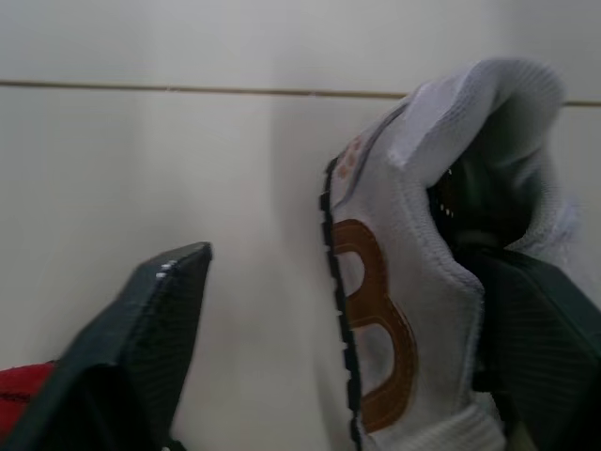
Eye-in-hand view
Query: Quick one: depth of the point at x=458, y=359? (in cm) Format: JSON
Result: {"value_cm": 8.2}
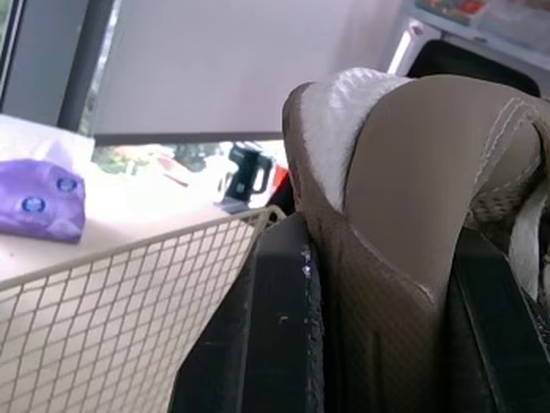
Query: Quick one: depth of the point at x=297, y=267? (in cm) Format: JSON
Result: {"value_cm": 7.0}
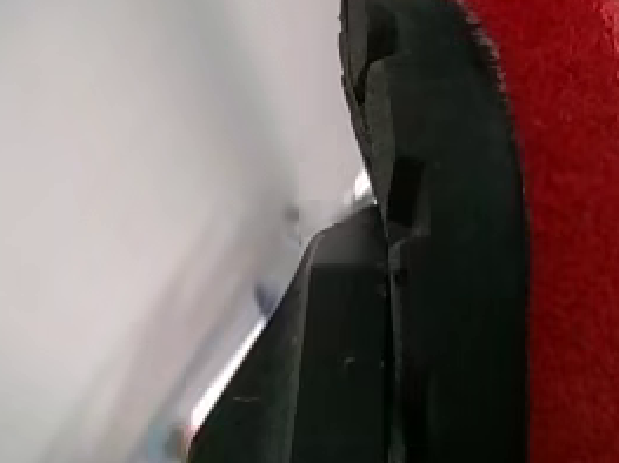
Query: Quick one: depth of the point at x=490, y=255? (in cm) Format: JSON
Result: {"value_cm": 6.3}
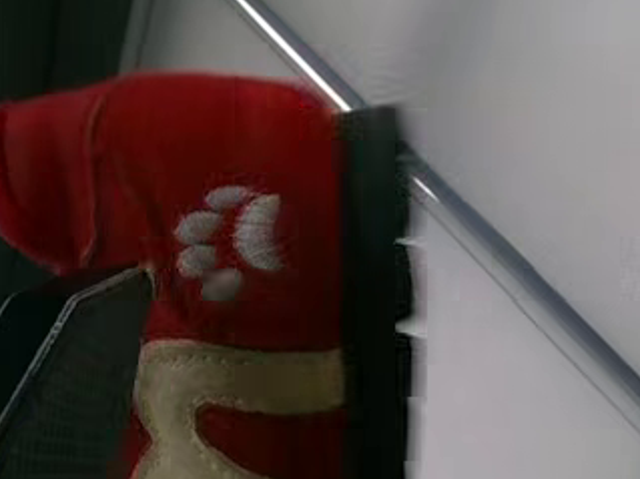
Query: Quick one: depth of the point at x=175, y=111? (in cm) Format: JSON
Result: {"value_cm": 11.7}
